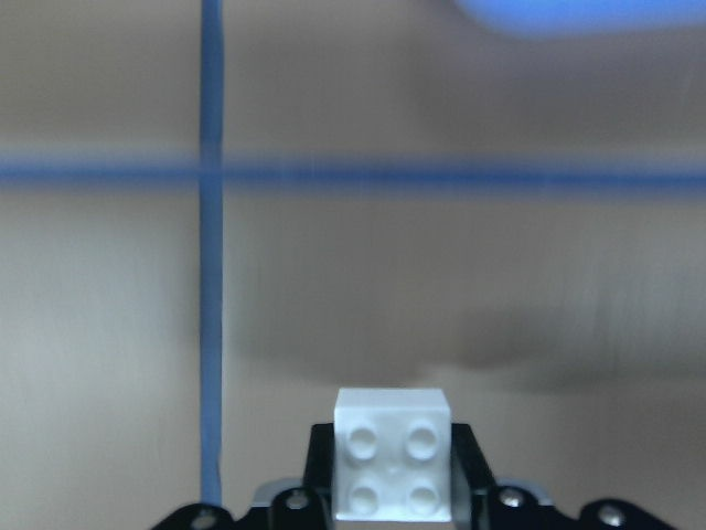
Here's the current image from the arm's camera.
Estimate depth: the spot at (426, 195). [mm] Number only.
211
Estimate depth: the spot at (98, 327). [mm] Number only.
222
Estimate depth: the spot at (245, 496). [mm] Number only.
223
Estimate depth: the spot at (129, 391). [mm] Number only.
223
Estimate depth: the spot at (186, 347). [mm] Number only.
221
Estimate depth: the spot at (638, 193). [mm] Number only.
206
